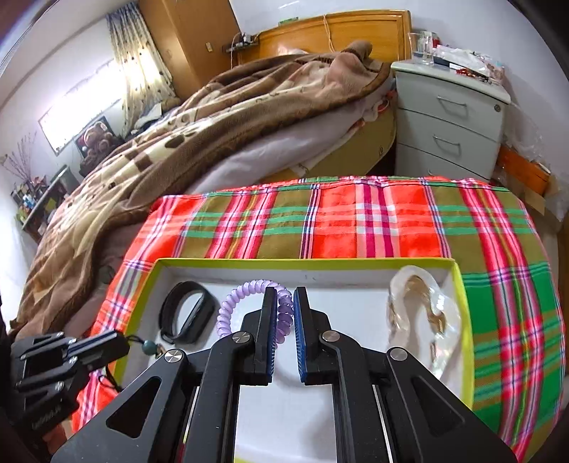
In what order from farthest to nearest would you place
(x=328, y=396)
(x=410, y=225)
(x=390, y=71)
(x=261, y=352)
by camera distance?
1. (x=390, y=71)
2. (x=410, y=225)
3. (x=328, y=396)
4. (x=261, y=352)

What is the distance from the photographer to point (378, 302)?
155 mm

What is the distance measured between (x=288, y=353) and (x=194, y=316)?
0.280 feet

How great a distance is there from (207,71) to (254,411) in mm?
2020

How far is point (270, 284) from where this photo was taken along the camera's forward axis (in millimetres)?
135

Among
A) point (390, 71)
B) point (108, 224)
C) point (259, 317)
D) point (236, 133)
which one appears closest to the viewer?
point (259, 317)

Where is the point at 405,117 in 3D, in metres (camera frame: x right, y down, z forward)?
(0.418, -0.415, 0.576)

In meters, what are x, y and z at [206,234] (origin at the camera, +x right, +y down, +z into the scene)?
(-0.092, -0.006, 0.254)

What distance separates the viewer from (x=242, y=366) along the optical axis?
0.216ft

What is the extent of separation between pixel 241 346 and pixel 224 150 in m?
0.431

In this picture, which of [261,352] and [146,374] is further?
[261,352]

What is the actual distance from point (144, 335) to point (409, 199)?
1.026ft

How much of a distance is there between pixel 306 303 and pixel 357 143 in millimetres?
621

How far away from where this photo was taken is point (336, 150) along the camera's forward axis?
0.551m

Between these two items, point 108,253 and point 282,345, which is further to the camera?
point 108,253

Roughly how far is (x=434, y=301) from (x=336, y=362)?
92mm

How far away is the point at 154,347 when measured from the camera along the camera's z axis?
133mm

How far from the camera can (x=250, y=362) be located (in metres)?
0.068

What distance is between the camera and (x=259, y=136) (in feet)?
1.426

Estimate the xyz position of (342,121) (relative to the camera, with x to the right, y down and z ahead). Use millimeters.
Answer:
(155, -305, 498)

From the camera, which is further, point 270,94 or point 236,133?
point 270,94

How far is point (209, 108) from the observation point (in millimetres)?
782

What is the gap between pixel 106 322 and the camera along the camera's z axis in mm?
208
